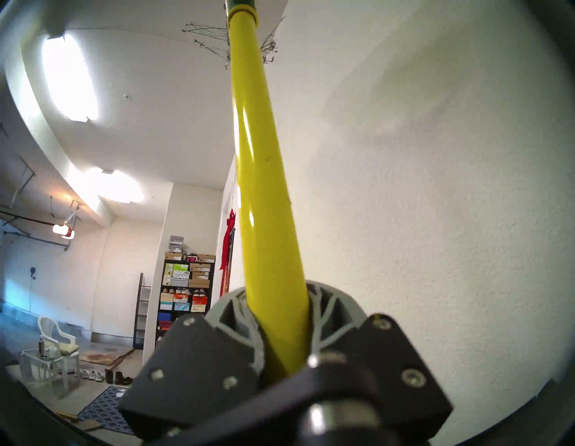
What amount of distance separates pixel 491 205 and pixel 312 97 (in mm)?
612

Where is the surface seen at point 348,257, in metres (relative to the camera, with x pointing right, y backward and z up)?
(0.114, -0.382, -0.068)

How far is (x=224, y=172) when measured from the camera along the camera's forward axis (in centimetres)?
355.6

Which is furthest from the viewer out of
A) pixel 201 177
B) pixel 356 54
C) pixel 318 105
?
pixel 201 177

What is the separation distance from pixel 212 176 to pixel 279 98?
2869 millimetres

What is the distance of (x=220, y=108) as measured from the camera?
234.2cm

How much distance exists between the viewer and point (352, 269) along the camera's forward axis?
0.368m

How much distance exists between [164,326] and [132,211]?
10.895 ft

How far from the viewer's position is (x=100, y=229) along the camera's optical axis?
5.022 m

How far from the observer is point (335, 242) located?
0.429 meters

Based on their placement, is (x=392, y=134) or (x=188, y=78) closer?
(x=392, y=134)

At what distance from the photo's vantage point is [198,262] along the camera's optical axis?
3.300 meters

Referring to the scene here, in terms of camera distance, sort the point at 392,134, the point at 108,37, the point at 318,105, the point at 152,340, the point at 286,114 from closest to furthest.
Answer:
the point at 392,134
the point at 318,105
the point at 286,114
the point at 108,37
the point at 152,340

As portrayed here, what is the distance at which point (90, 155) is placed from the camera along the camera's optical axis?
296.7cm

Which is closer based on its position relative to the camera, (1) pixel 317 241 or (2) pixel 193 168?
(1) pixel 317 241

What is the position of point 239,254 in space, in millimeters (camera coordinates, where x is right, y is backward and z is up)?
(-295, -1436, -238)

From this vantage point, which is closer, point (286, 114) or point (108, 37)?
point (286, 114)

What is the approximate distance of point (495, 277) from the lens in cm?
16.7

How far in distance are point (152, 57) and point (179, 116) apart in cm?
77.1

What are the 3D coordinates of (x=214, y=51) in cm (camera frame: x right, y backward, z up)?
(-61.5, -172.3, 146.2)

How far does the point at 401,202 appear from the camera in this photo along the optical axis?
291 mm

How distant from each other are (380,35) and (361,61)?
6.6 cm

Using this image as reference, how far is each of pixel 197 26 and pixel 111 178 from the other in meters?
3.329
